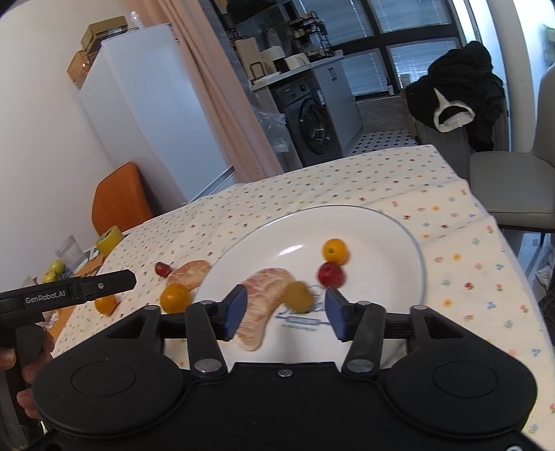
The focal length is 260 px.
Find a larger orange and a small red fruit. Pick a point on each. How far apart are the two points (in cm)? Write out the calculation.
Larger orange: pixel (334, 249), depth: about 23.5 cm
Small red fruit: pixel (330, 273), depth: about 21.8 cm
Offset in the image plane: about 2.0 cm
Depth offset = 23.5 - 21.8 = 1.7 cm
Total distance = sqrt(offset in the image plane^2 + depth offset^2) = sqrt(2.0^2 + 1.7^2) = 2.6 cm
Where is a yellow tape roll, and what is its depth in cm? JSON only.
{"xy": [107, 243], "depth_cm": 53.6}
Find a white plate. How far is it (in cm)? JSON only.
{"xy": [384, 268], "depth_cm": 20.7}
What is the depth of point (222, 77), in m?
1.074
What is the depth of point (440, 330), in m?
0.071
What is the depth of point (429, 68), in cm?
79.9
